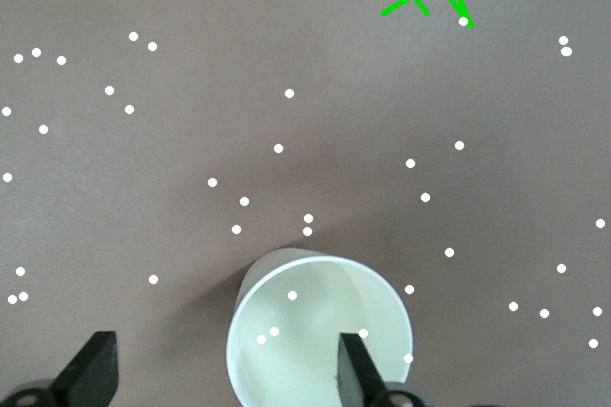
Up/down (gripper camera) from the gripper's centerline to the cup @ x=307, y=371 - Down
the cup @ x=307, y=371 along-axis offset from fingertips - 59 millimetres
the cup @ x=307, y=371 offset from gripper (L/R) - 38 millimetres right
